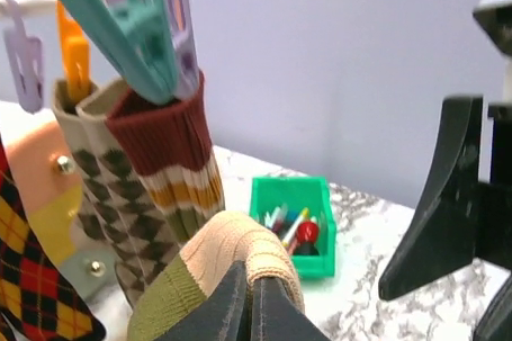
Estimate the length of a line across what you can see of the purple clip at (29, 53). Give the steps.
Real span: about 2.4 cm
Edges: (8, 58), (42, 50)
Apparent span = sqrt((42 - 8)^2 + (58 - 50)^2) = 35 px
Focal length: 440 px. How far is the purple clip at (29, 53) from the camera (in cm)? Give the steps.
Distance from the camera = focal length * real span / apparent span = 440 * 2.4 / 35 = 30.2 cm
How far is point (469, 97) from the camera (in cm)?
24.2
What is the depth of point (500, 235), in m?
0.26
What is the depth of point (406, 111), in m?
0.77
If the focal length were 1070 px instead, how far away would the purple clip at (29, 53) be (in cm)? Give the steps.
Distance from the camera = focal length * real span / apparent span = 1070 * 2.4 / 35 = 73.4 cm
